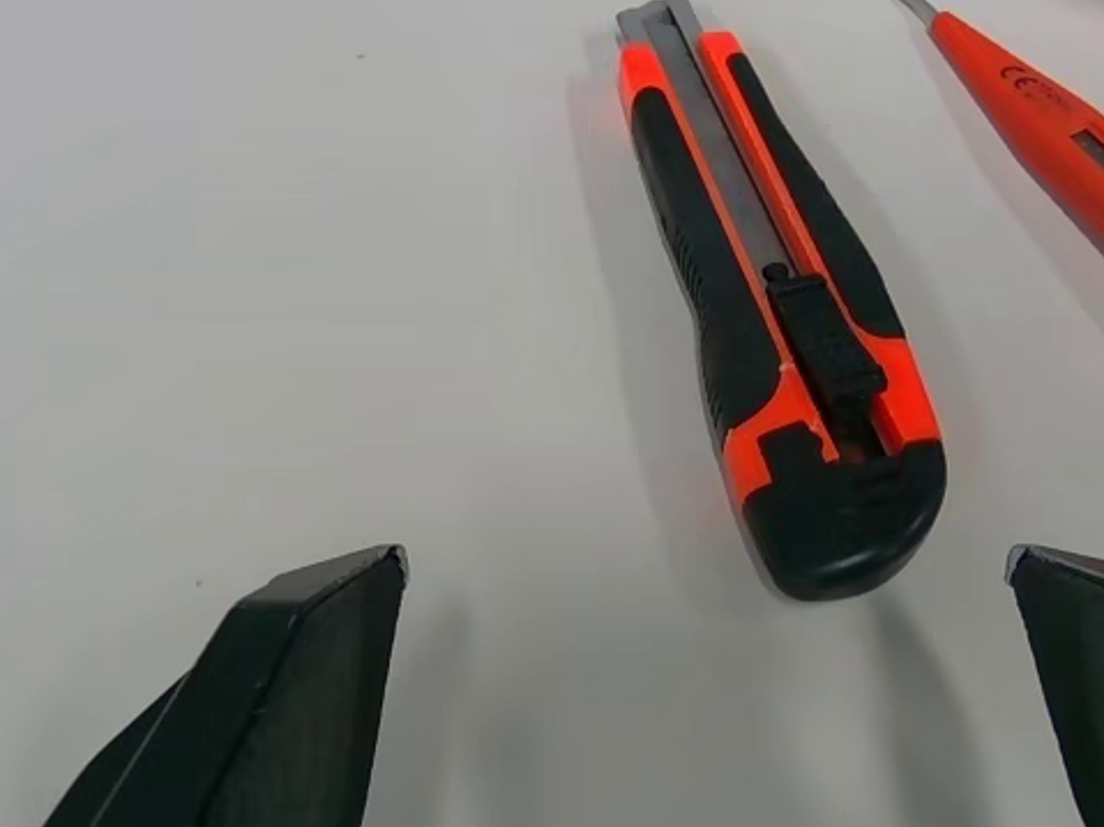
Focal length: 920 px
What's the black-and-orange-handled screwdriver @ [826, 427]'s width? 0.033m
